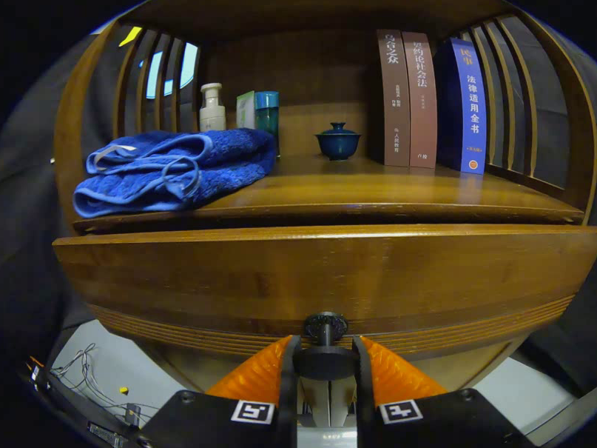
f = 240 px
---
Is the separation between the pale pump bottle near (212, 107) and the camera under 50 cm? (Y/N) Y
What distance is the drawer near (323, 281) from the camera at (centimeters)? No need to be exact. 12 cm
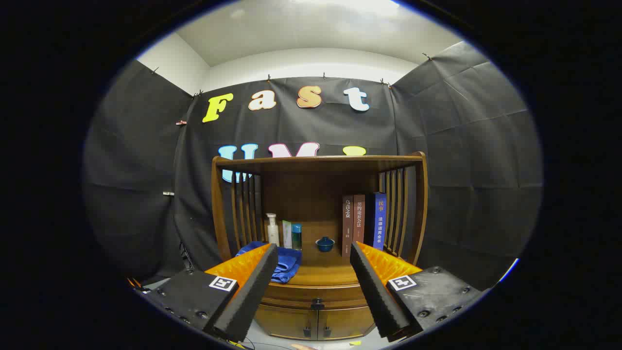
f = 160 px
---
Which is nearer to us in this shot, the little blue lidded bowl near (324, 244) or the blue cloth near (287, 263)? the blue cloth
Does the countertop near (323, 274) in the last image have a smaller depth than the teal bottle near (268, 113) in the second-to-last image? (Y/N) N
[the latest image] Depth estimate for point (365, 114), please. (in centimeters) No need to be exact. 114 cm
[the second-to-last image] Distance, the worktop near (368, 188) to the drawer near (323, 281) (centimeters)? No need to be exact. 10 cm
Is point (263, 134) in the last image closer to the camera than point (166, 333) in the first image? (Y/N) N
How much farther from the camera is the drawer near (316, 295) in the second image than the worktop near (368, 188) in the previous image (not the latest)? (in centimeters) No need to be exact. 14 cm
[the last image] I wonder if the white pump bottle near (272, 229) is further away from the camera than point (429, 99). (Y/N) N
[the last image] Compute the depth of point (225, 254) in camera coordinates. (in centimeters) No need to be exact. 36 cm
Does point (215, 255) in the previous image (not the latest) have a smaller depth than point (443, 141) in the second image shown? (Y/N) Y
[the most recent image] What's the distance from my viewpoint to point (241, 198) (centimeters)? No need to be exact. 51 cm
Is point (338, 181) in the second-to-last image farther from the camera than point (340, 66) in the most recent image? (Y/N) N
